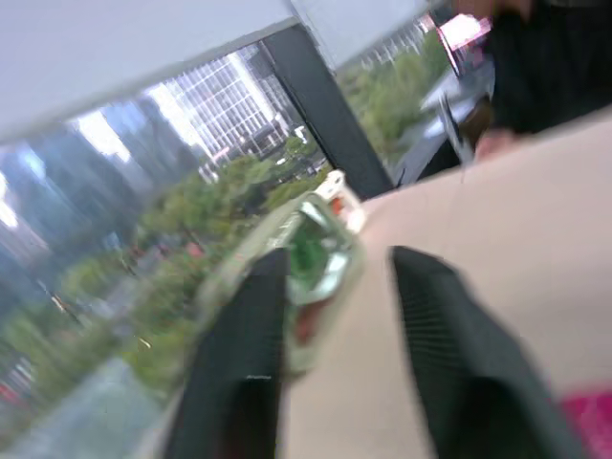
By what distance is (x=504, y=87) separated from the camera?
90.1cm

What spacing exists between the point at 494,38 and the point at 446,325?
1.046 meters

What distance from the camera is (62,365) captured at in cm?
75.6

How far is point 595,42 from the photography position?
83.6 centimetres

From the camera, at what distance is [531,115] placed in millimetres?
890

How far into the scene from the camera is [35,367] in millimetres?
730

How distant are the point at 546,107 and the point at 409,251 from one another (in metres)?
0.998

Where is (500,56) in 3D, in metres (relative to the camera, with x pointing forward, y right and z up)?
(0.894, 0.466, 0.419)

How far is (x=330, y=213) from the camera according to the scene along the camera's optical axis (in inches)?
21.61

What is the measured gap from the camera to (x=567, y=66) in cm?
85.7

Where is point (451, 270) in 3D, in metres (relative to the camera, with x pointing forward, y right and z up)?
(0.079, 0.031, -0.008)

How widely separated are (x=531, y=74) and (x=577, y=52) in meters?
0.099

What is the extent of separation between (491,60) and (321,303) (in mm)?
786

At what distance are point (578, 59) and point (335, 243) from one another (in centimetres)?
77.3

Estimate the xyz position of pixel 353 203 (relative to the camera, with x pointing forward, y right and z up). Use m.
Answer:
(0.719, 0.089, 0.053)

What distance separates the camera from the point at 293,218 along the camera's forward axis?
1.655ft

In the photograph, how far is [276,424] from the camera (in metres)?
0.067
